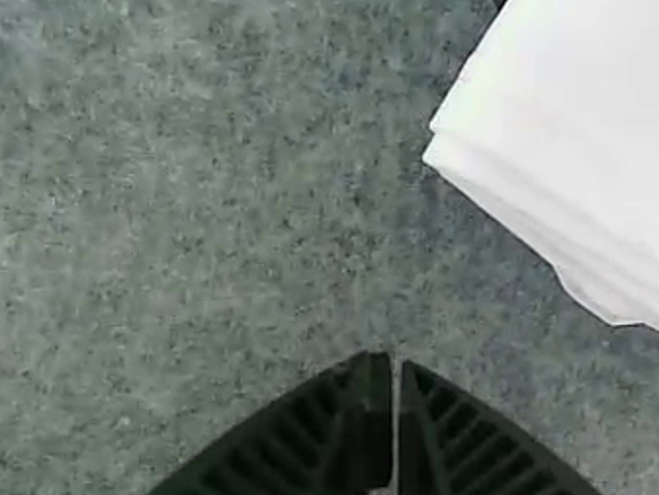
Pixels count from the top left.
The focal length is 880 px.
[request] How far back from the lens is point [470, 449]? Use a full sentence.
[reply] The depth of point [470, 449] is 11.1 cm.
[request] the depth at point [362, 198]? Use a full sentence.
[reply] From where the picture was taken, point [362, 198] is about 24.5 cm away.
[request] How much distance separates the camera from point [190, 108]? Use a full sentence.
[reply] The distance from the camera to point [190, 108] comes out to 24.0 cm.
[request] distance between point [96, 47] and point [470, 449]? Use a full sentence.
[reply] The distance from point [96, 47] to point [470, 449] is 16.6 cm.
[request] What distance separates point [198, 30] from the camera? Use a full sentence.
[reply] Point [198, 30] has a depth from the camera of 23.7 cm.
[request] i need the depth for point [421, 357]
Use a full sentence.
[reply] The distance from the camera to point [421, 357] comes out to 25.3 cm.
